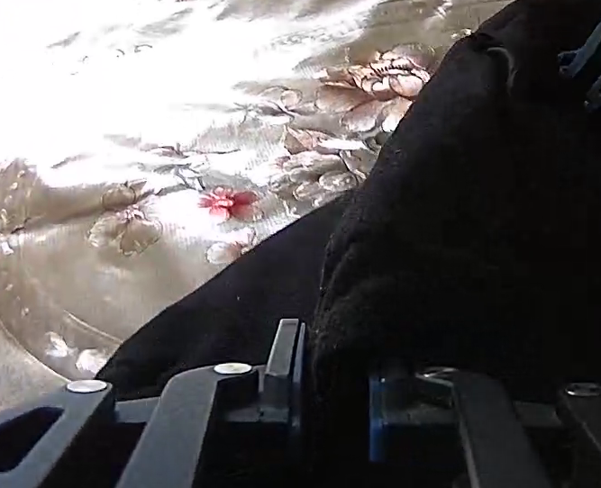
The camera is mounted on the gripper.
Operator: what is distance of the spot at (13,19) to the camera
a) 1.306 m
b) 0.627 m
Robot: b)
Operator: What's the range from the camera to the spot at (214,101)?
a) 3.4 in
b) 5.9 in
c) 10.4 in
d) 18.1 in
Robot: d)
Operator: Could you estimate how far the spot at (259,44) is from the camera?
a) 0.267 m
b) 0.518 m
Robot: b)
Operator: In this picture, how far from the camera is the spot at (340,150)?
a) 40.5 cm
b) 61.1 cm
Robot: a)
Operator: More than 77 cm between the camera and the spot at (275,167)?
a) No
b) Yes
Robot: a)
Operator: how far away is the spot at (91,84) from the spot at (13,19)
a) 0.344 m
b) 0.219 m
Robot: b)
